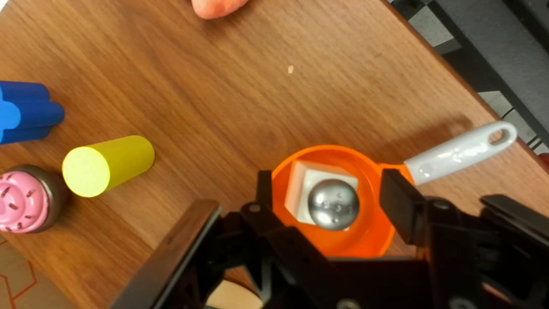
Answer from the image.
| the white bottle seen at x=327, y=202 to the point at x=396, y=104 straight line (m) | 0.105 |
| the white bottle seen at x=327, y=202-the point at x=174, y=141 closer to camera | white bottle seen at x=327, y=202 |
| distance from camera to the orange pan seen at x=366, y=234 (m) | 0.226 |
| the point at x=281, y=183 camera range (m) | 0.209 |
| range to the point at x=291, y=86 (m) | 0.225 |
